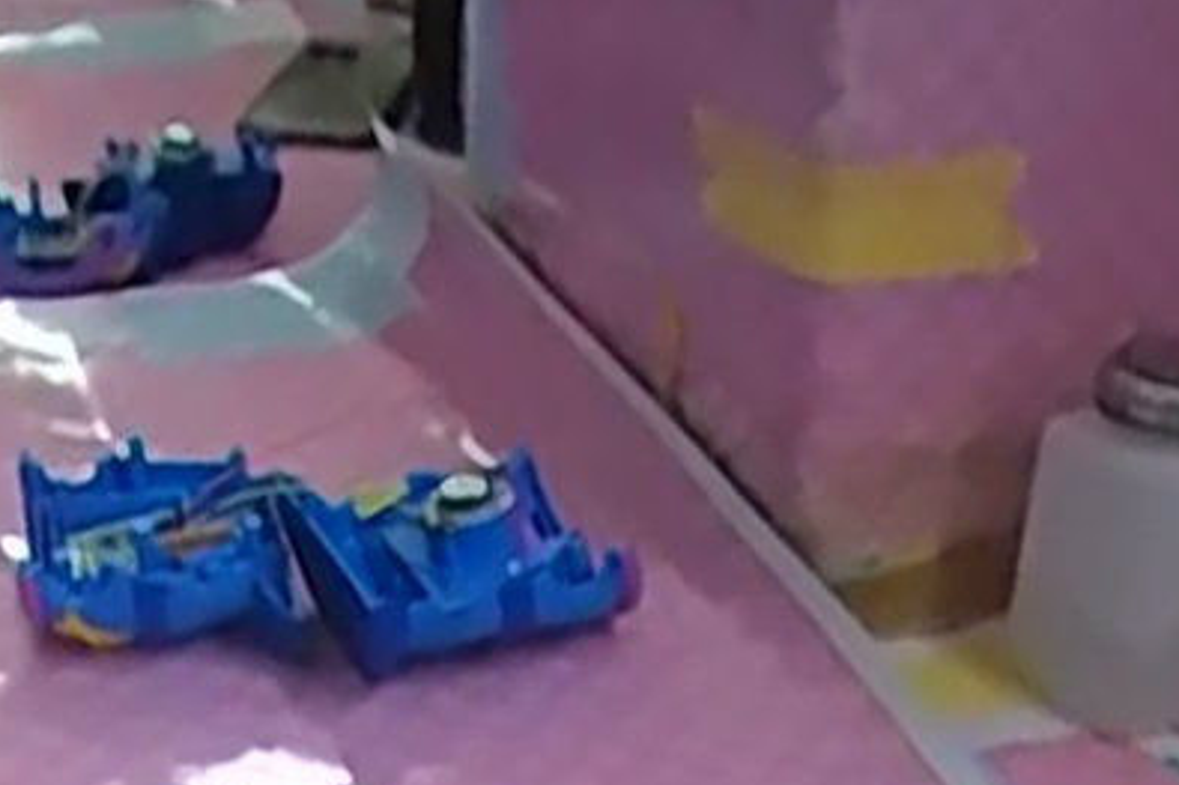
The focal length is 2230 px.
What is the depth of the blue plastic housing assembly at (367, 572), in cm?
65.9
